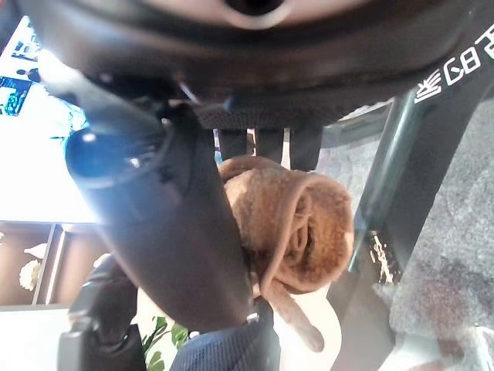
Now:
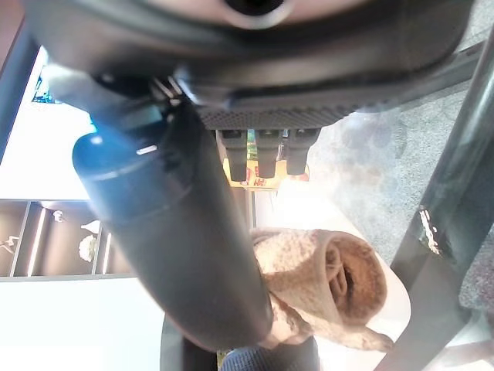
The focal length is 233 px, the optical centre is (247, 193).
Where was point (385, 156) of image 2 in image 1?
hidden
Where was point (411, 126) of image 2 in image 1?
[354, 162]
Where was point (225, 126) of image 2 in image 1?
on the gripper
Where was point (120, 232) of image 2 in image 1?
on the gripper
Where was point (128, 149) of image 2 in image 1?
moved
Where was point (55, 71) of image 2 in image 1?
on the gripper
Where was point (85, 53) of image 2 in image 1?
on the gripper
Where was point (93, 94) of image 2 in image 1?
on the gripper
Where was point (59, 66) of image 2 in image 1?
on the gripper
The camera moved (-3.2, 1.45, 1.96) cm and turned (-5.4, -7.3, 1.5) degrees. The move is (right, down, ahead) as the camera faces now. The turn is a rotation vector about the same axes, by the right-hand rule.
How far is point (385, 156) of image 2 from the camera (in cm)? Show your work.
In image 1: hidden, so can't triangulate
Depth ≈ 75.7 cm
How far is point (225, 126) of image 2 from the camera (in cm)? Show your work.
In image 1: it moves with the camera, so can't triangulate
Depth ≈ 8.4 cm
